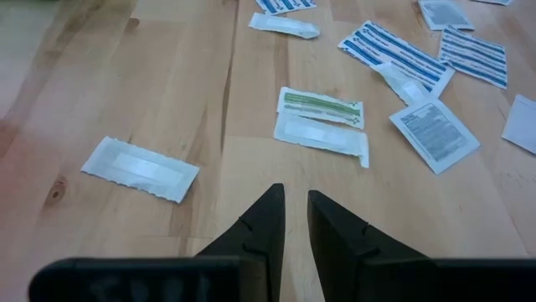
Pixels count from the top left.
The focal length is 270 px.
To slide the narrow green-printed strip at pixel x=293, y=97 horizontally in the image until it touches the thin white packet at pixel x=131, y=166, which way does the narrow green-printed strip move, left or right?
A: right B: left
B
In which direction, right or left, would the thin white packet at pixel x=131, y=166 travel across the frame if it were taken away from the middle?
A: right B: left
B
